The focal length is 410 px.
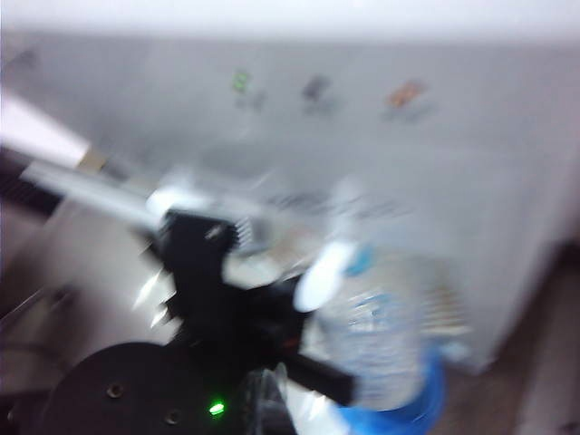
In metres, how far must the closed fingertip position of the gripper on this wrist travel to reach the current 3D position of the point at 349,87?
0.073

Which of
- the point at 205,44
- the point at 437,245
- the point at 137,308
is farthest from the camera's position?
the point at 137,308

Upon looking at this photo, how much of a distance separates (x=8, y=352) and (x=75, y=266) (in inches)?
13.56

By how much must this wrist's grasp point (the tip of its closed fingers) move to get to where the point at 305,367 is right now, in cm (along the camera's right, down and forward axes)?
(1.5, 5.0, 14.4)

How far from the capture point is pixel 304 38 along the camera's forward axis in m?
0.094

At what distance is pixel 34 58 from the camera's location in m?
0.180

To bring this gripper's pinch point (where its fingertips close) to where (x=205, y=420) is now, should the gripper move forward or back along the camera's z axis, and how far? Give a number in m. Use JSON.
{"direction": "forward", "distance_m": 0.060}

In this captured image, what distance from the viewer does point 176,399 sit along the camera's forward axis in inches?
6.13

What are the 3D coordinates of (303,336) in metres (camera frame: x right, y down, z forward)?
(0.005, 0.074, 0.253)

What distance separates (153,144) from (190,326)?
0.111 meters

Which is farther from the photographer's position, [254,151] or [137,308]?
[137,308]

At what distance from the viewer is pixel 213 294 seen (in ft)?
0.805

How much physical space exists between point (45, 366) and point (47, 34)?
1.396 m

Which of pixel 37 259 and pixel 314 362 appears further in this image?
pixel 37 259

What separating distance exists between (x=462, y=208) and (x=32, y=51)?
0.183m

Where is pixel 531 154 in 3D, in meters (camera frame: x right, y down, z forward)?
(0.057, -0.015, 0.100)

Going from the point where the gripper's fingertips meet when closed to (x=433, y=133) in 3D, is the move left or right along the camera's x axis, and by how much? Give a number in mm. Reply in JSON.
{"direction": "right", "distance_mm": 44}

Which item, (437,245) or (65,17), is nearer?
(65,17)

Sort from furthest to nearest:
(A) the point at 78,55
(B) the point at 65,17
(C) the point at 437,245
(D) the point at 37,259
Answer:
(D) the point at 37,259
(C) the point at 437,245
(A) the point at 78,55
(B) the point at 65,17

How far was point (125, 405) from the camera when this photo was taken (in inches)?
5.83

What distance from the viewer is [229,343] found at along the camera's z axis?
24.0cm

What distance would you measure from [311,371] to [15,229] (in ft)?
5.426

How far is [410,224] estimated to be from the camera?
0.172m

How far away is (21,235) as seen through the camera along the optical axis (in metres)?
1.501

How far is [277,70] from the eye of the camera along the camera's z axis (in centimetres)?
10.8

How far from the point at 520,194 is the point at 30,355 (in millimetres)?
1541

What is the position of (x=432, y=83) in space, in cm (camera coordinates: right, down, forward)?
(3.0, -2.9, 9.0)
